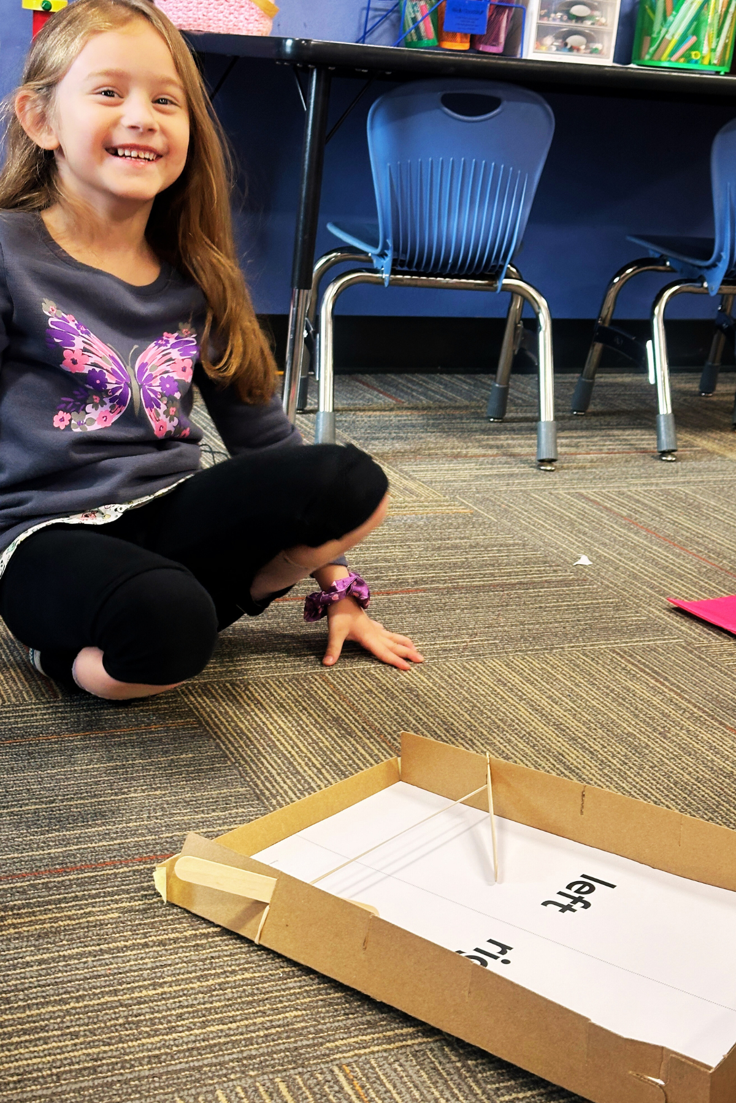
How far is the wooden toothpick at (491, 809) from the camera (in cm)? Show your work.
Endpoints: (486, 751), (496, 879)
Actual size ≈ 10.1 cm
Apparent size = sqrt((496 - 486)^2 + (879 - 751)^2) = 128 px
Focal length ≈ 1100 px
Depth = focal length * actual size / apparent size = 1100 * 10.1 / 128 = 86.8 cm
